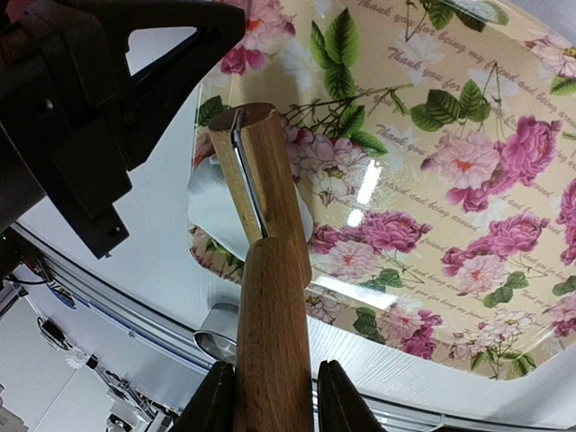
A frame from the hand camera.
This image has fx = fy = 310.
What is the depth value of pixel column 57, row 338?
[A] 25.2 cm
[B] 64.9 cm
[C] 104.0 cm
[D] 40.5 cm
[B]
How far apart are pixel column 502, row 22 and pixel column 141, row 260 in real space, point to point?
[A] 31.9 cm
[B] 57.7 cm
[C] 17.7 cm
[D] 9.8 cm
[A]
What depth would a depth sensor at the camera report for pixel column 182, row 36?
[A] 60.7 cm
[B] 13.5 cm
[C] 28.6 cm
[D] 129.0 cm
[B]
From the camera, how far is pixel column 19, row 262?
[A] 27.8 cm
[B] 19.4 cm
[C] 39.9 cm
[D] 57.1 cm
[C]
Can you measure pixel column 144, row 344 to pixel column 57, row 338?
[A] 50.5 cm
[B] 33.3 cm
[A]
Of pixel column 144, row 344 and pixel column 502, row 22, is the latter farther from the camera?
[A] No
[B] Yes
[A]
